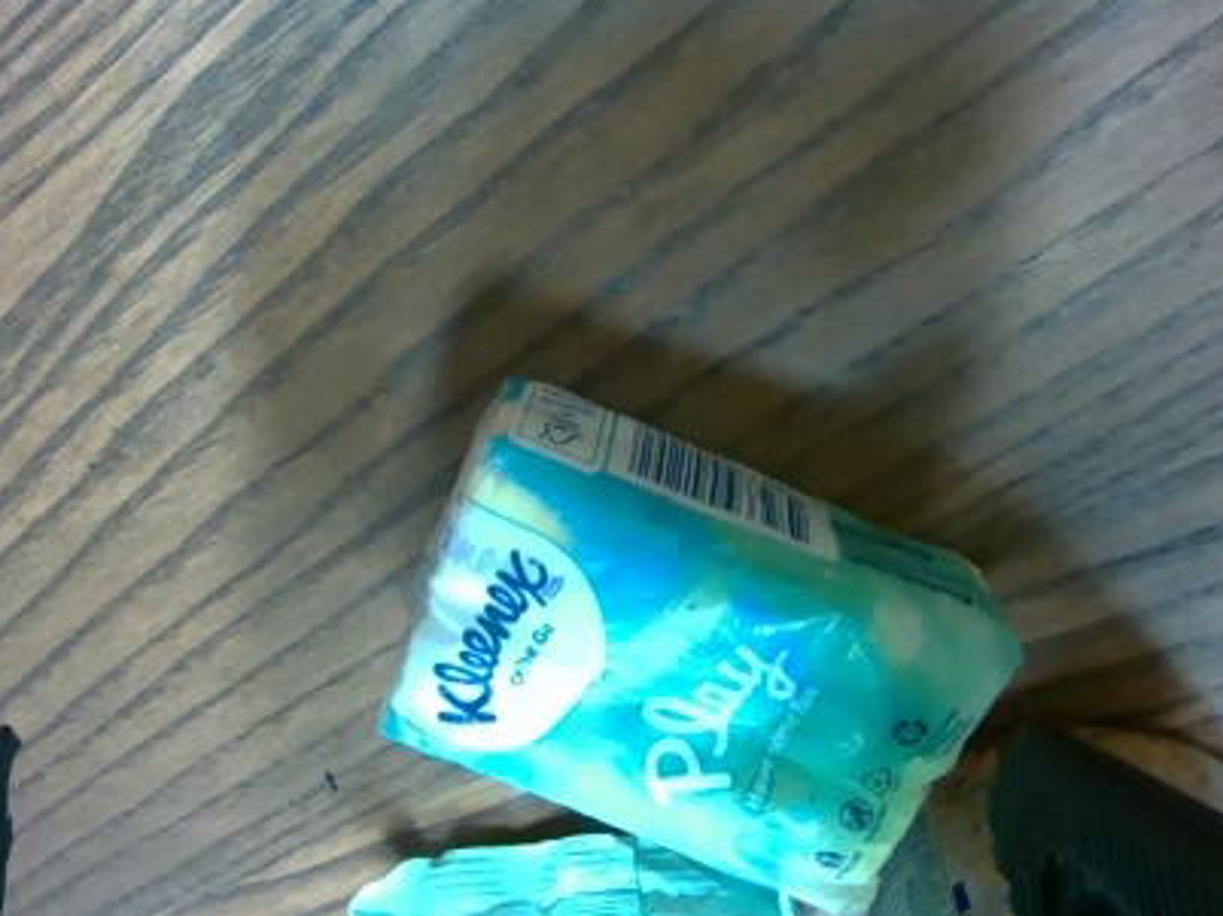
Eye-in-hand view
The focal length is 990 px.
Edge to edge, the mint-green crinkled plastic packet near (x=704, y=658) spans 0.073 metres.
